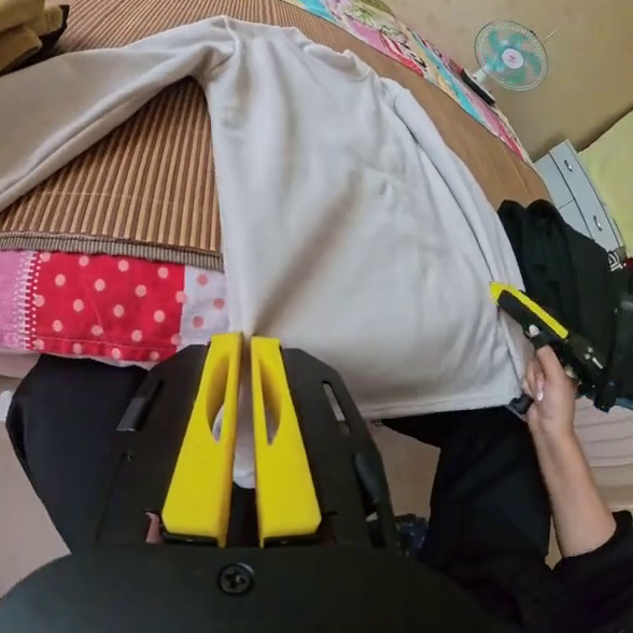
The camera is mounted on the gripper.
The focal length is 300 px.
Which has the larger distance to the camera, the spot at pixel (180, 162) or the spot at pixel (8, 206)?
It would be the spot at pixel (180, 162).

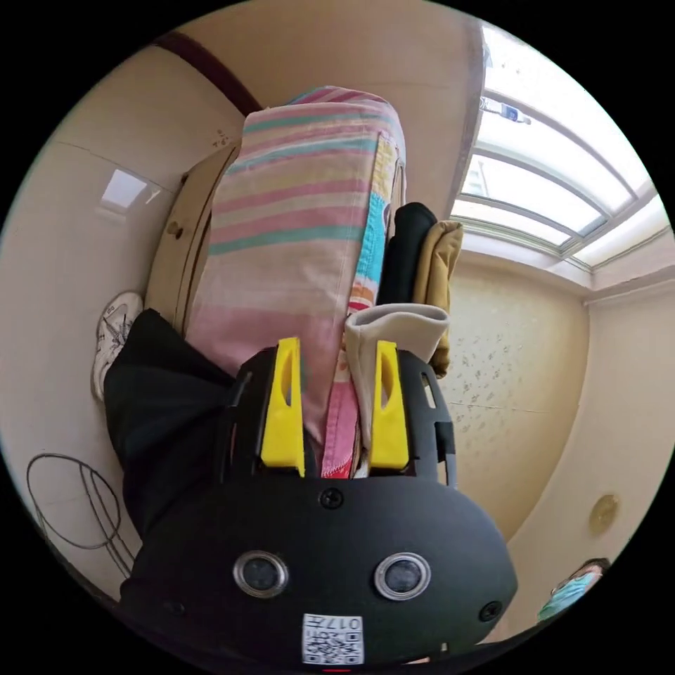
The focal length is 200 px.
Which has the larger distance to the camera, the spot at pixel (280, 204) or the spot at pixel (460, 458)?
It would be the spot at pixel (460, 458).

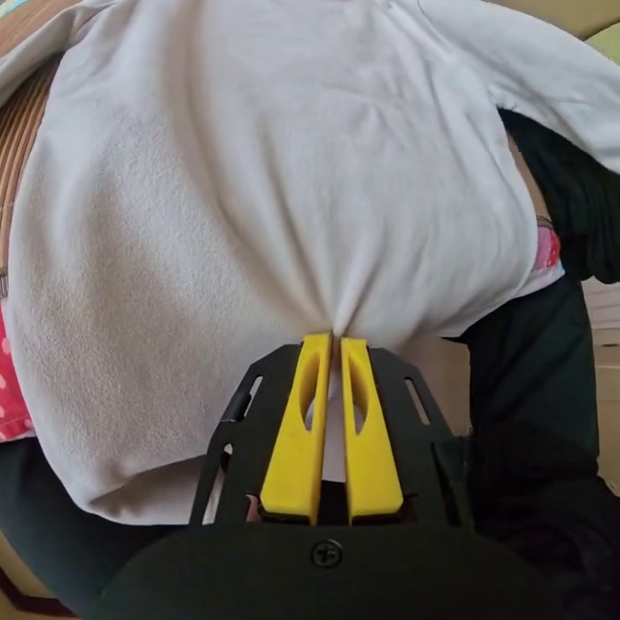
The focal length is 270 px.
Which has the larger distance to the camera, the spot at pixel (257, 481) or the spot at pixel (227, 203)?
It would be the spot at pixel (227, 203).

